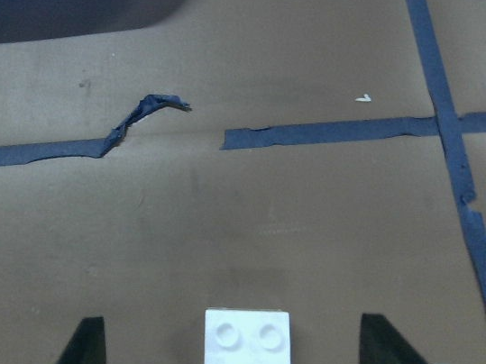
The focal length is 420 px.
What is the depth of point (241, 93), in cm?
20.5
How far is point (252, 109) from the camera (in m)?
0.20
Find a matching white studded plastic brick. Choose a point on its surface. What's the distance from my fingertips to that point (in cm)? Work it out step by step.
Where the fingertips would meet: pixel (230, 325), depth ≈ 16.0 cm
Matching white studded plastic brick: pixel (246, 341), depth ≈ 15.6 cm
Forward = object depth − fingertip depth = 15.6 − 16.0 = -0.4 cm
Right of the fingertips ≈ 0.6 cm
Down from the fingertips ≈ 0.4 cm
Distance = √(forward² + right² + down²) = √((-0.4)² + 0.6² + 0.4²) = 0.8 cm
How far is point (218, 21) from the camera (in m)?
0.22
